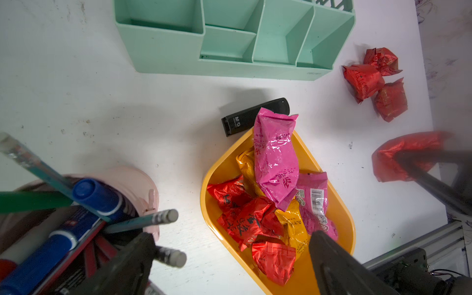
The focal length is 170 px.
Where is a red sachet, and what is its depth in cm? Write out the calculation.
Position in the image: (272, 256)
Edge pixels: (254, 260), (293, 266)
Size in pixels = √((293 - 254)² + (266 - 260)²) = 39 px
True size ≈ 4.7 cm
Distance from the camera = focal length × true size / size in pixels = 170 × 4.7 / 39 = 20.5 cm
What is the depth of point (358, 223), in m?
0.356
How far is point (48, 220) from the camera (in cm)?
13.4
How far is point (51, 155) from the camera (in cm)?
19.9
